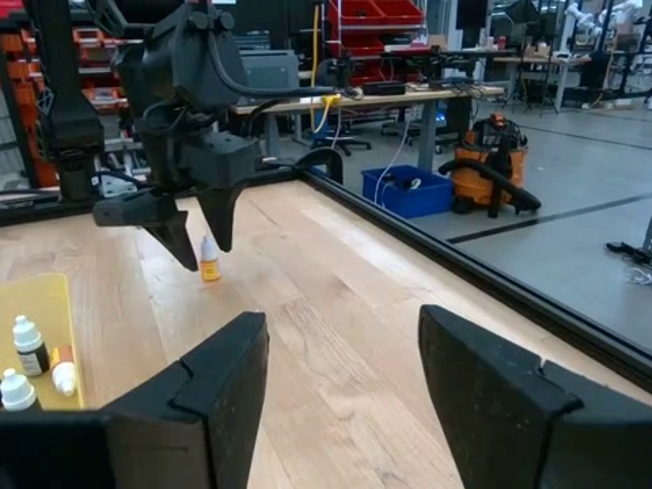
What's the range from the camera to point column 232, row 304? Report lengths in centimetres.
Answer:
41 cm.
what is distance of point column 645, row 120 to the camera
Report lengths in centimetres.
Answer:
528 cm.
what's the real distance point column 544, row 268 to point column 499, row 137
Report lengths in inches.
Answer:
37 in.
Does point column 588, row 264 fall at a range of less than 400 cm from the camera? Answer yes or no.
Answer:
Yes.
